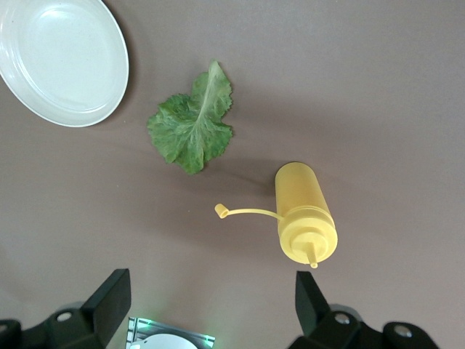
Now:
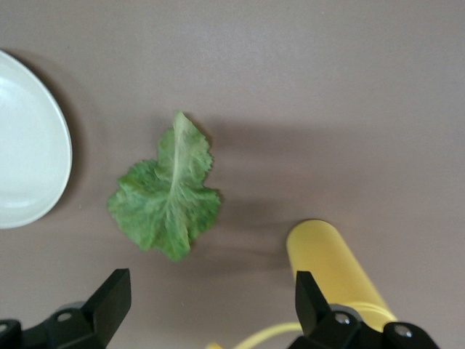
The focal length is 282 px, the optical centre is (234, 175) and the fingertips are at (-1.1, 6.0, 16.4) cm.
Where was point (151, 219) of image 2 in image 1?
[178, 139]
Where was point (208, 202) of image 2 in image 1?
[223, 134]
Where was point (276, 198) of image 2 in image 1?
[275, 141]
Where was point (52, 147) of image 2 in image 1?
[112, 71]
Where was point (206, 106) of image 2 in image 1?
[234, 60]
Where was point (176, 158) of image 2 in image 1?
[206, 95]
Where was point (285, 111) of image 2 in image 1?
[293, 75]
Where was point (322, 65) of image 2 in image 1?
[328, 43]
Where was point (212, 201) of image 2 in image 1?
[226, 133]
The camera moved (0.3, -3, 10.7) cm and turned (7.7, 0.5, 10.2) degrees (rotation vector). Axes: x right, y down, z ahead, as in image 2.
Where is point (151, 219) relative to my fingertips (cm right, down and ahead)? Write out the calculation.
Same point in image 1: (178, 139)
Lens distortion: small
Without the rotation = (178, 139) rotated by (-7.7, -0.5, -10.2) degrees = (174, 188)
Disparity in y = 188 − 219 = -31 px
Pixels from centre = 188 − 175 = 13 px
Depth = (focal length × move down − pixels from centre × move ahead) / disparity = (282 × (-3) − 13 × 10.7) / (-31) = (-846 − 139.1) / (-31) = -985.1 / (-31) = 31.8 cm
Right of the camera = (x − centre x) × depth / focal length = (151 − 234) × 31.8 / 282 = -9.4 cm
Down from the camera = (y − centre y) × depth / focal length = (219 − 175) × 31.8 / 282 = 5.0 cm
From the fingertips = (right, down, depth) − fingertips = (-9.4, 5.0, 31.8) − (-1.1, 6.0, 16.4) = (-8.3, -1.0, 15.4) cm
Would the fingertips close on that exact spot? no
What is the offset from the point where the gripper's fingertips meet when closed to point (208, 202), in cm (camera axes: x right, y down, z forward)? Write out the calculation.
Same point in image 1: (223, 134)
Lens distortion: small
Without the rotation = (223, 134) rotated by (-7.7, -0.5, -10.2) degrees = (217, 175)
Disparity in y = 175 − 202 = -27 px
Pixels from centre = 175 − 175 = 0 px
Depth = (focal length × move down − pixels from centre × move ahead) / disparity = (282 × (-3) − 0 × 10.7) / (-27) = (-846 − 0) / (-27) = -846 / (-27) = 31.3 cm
Right of the camera = (x − centre x) × depth / focal length = (208 − 234) × 31.3 / 282 = -2.9 cm
Down from the camera = (y − centre y) × depth / focal length = (202 − 175) × 31.3 / 282 = 3.0 cm
From the fingertips = (right, down, depth) − fingertips = (-2.9, 3.0, 31.3) − (-1.1, 6.0, 16.4) = (-1.8, -3.0, 14.9) cm
Would the fingertips close on that exact spot? no
